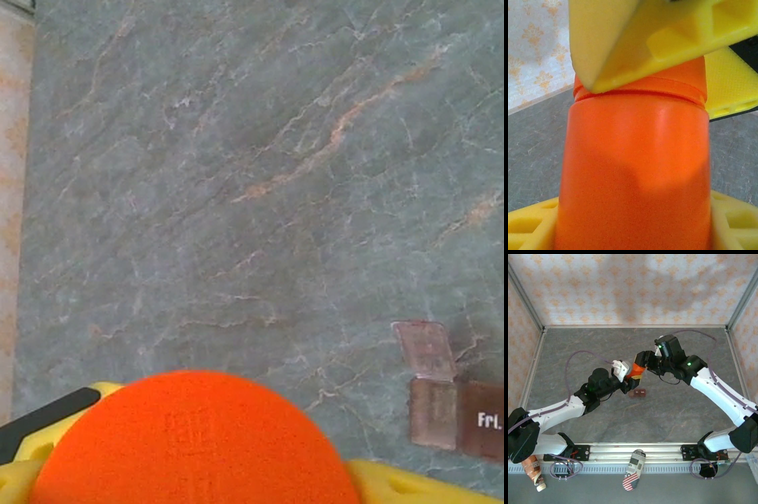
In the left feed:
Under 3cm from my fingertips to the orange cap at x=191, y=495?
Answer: Yes.
